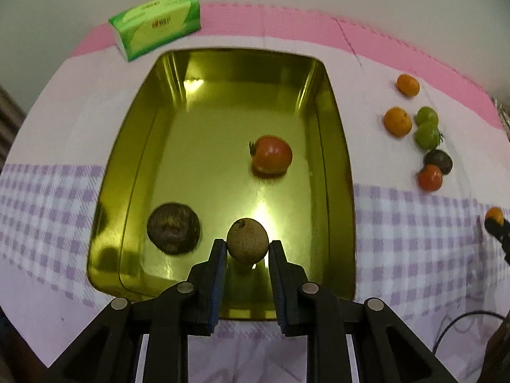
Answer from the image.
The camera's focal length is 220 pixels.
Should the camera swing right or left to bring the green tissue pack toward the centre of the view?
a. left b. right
a
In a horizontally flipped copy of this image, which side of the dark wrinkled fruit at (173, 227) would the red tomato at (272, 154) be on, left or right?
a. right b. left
b
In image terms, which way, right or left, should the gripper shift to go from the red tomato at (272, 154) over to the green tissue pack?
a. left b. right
a
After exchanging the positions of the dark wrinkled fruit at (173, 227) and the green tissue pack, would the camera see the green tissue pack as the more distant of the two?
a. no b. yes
a
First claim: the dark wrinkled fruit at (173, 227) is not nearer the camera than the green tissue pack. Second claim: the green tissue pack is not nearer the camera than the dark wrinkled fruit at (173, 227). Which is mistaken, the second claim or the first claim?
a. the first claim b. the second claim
a
